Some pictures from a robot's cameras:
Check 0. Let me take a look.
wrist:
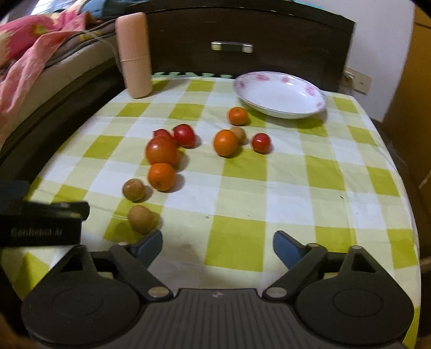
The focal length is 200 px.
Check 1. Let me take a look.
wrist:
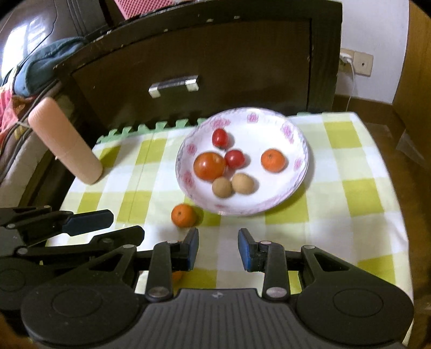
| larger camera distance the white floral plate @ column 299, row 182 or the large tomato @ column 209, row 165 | the large tomato |
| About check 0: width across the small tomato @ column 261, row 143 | 2.7 cm |
